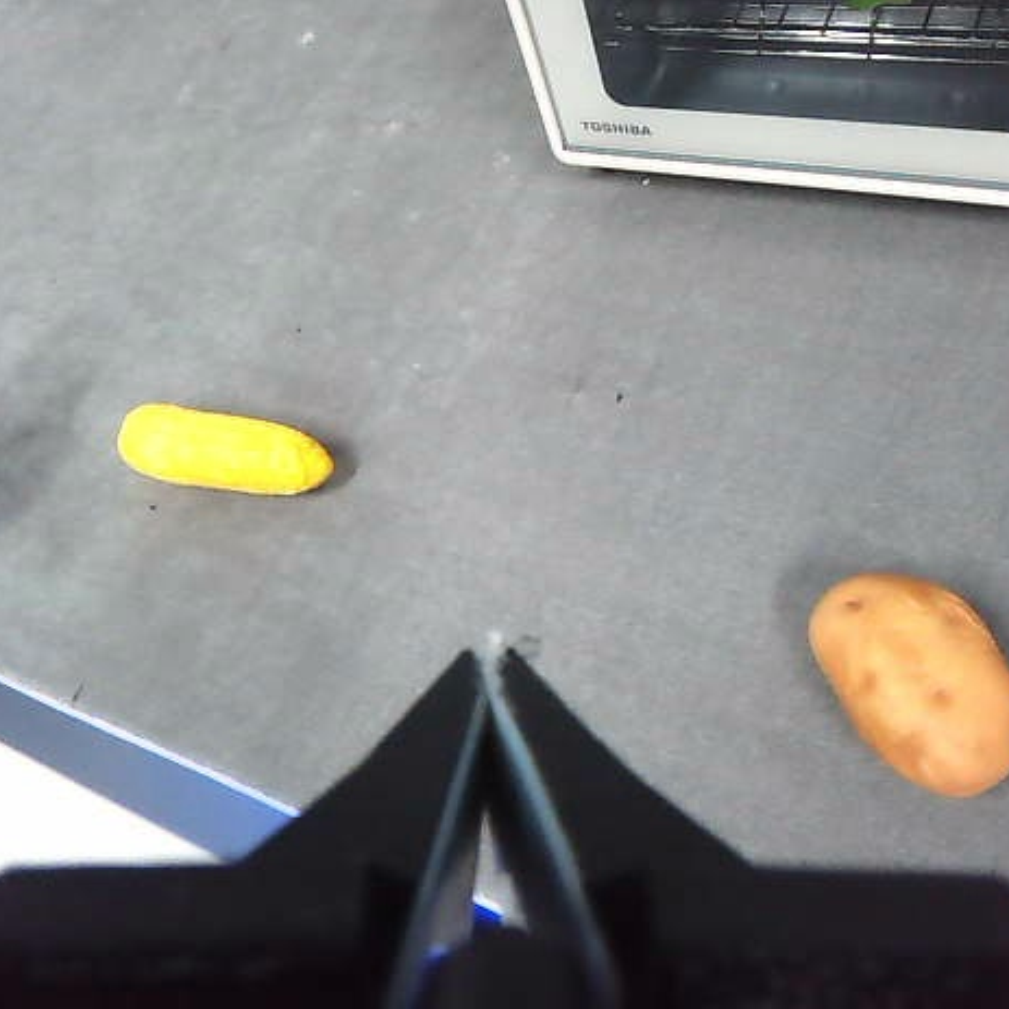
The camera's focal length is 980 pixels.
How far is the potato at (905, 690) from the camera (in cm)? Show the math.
True span: about 5.9 cm
Endpoints: (853, 720), (993, 640)
Span in pixels = sqrt((993 - 853)^2 + (720 - 640)^2) = 161 px
Distance from the camera = focal length * true span / span in pixels = 980 * 5.9 / 161 = 35.9 cm
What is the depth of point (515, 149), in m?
0.636
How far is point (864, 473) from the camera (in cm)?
46.4
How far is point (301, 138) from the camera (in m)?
0.702
